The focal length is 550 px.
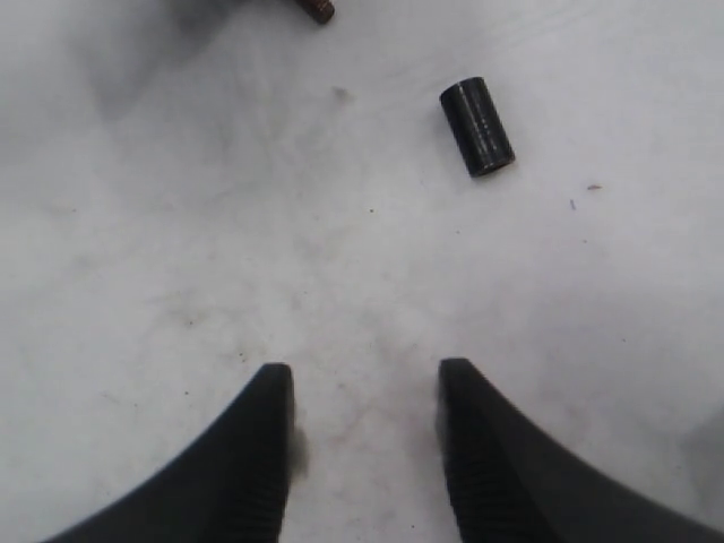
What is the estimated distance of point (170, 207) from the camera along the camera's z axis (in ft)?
0.756

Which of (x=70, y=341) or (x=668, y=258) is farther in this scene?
(x=70, y=341)

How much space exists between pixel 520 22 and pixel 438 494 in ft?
0.605

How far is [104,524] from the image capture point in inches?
2.52

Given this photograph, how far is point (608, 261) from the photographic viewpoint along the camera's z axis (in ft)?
0.684

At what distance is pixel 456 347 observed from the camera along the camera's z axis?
0.214 m

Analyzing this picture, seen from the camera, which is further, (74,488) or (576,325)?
(74,488)

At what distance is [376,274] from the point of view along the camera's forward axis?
0.219 meters

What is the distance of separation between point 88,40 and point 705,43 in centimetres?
24.6

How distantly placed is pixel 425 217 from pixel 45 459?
0.186 meters

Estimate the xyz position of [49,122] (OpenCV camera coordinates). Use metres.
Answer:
(-0.133, -0.053, 0.238)

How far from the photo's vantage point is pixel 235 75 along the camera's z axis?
230 mm

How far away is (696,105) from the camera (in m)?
0.208

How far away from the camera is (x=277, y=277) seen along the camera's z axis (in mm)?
224

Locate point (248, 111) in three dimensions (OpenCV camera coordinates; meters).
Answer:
(-0.047, -0.056, 0.228)

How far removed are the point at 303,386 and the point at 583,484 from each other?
0.521 feet

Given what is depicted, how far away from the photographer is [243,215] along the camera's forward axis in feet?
0.743

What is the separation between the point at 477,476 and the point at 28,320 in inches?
8.50

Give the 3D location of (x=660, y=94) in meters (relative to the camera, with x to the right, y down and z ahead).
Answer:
(0.111, -0.057, 0.210)

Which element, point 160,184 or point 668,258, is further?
point 160,184

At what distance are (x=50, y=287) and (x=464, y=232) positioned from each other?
173 mm
